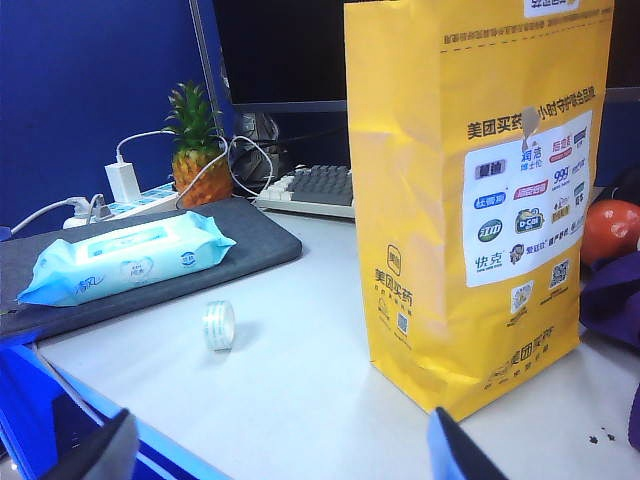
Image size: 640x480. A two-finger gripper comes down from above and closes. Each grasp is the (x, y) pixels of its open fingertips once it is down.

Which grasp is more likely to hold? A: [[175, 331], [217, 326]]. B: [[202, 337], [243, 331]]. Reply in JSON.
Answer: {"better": "B", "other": "finger_hits_object"}

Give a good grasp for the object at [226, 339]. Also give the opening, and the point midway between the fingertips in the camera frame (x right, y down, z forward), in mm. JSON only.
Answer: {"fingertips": [[200, 337], [244, 332]], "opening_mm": 44, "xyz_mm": [-101, 95, 447]}

